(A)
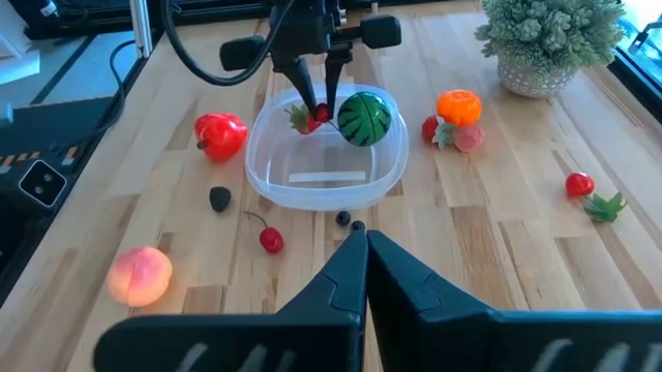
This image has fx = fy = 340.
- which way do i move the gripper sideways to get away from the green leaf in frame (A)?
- left
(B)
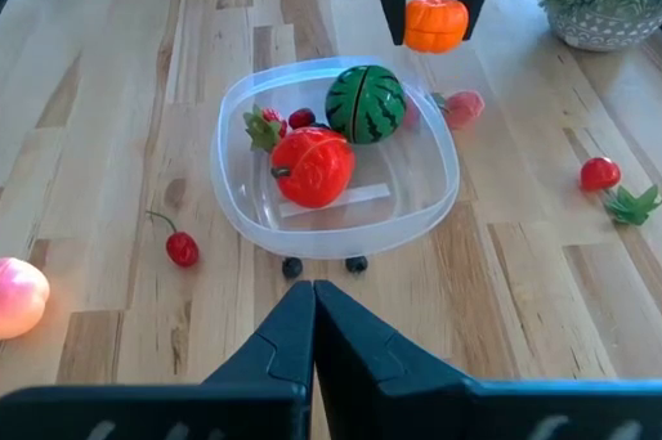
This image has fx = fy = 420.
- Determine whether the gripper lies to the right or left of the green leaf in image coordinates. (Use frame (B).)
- left
